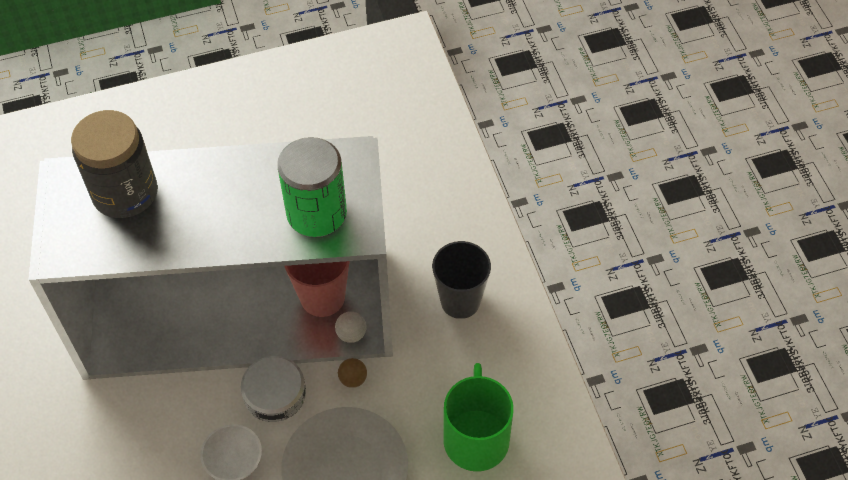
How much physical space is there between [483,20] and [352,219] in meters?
1.850

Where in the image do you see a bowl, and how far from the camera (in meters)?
[231,452], 1.680 meters

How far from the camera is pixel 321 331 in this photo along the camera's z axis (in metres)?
1.766

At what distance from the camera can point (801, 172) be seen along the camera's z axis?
3043 mm

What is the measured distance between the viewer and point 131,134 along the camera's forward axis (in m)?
1.474

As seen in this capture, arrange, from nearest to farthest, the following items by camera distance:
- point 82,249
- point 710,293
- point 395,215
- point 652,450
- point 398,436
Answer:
point 82,249
point 398,436
point 395,215
point 652,450
point 710,293

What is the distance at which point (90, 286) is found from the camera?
1.780 m

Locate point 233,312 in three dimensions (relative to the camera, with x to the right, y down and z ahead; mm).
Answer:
(-266, 101, 1783)

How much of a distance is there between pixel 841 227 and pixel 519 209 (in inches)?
29.41

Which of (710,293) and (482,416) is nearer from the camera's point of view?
(482,416)

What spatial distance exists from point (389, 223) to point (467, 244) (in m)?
0.175

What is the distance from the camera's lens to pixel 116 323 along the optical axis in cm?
177.6

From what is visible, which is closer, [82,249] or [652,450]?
[82,249]

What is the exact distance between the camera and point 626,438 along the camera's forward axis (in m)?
2.688

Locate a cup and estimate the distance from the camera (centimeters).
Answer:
(461, 274), 179.3 centimeters

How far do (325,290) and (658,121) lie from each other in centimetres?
163.5

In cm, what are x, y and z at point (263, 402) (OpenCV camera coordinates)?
(-21.2, 21.5, 168.4)

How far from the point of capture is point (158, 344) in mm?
1758

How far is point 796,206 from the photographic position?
299.2 cm
